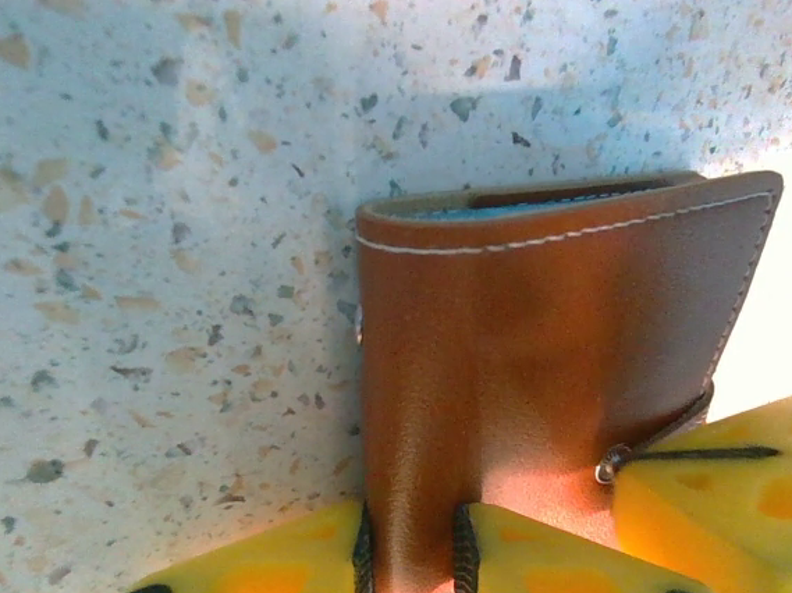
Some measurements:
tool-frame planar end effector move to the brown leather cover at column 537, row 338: right by 17 millimeters; up by 38 millimeters
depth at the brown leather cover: 75 millimeters
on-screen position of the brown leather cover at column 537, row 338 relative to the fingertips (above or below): above
